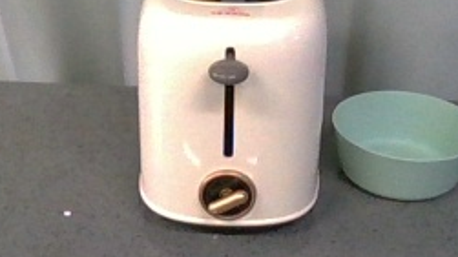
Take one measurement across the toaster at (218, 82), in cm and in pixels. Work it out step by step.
Physical size ≈ 12.2 cm
Edges: (139, 82), (323, 82)
Size in the image = 323 - 139 = 184 px
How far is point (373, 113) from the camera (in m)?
0.643
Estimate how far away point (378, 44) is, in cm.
73.0
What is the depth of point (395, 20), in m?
0.709
